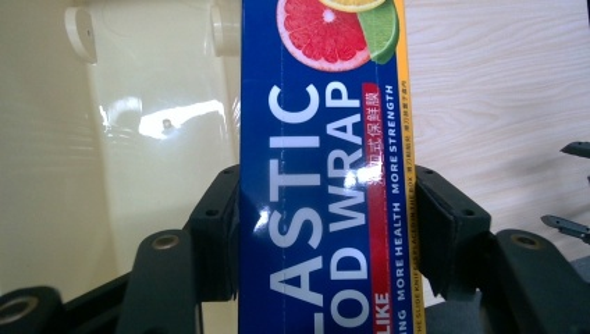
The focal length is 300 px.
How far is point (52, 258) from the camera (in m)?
0.217
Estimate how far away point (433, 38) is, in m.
0.403
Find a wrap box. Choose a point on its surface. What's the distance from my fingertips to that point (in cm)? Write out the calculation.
Where the fingertips would meet: at (320, 187), depth ≈ 11.4 cm
Wrap box: at (323, 181), depth ≈ 8.6 cm
Forward = object depth − fingertip depth = 8.6 − 11.4 = -2.8 cm
Right of the fingertips ≈ -0.2 cm
Down from the fingertips ≈ -0.3 cm
Straight-line distance = √(forward² + right² + down²) = √((-2.8)² + (-0.2)² + (-0.3)²) = 2.8 cm
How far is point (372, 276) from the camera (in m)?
0.083
